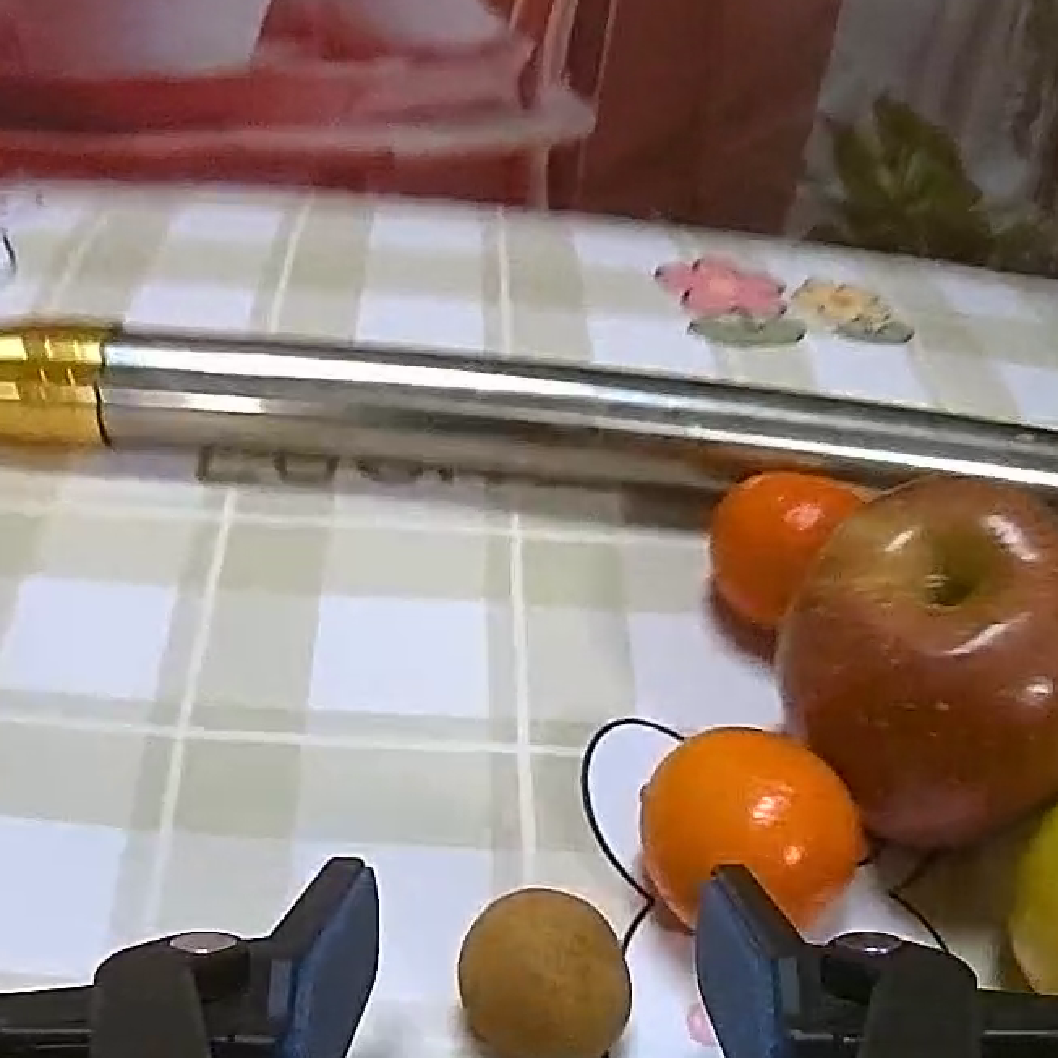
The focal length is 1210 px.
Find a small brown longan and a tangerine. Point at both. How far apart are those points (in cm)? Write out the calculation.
Small brown longan: at (543, 961), depth: about 17.3 cm
Tangerine: at (749, 823), depth: about 18.8 cm
Gap in the image plane: about 3.7 cm
Depth gap = 18.8 - 17.3 = 1.5 cm
Distance = sqrt(gap in the image plane^2 + depth gap^2) = sqrt(3.7^2 + 1.5^2) = 4.0 cm
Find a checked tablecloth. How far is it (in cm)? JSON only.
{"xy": [263, 642], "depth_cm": 24.1}
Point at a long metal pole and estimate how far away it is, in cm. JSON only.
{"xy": [554, 423], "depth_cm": 27.1}
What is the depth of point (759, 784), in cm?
19.0
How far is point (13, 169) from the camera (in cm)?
52.2
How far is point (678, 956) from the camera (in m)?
0.201
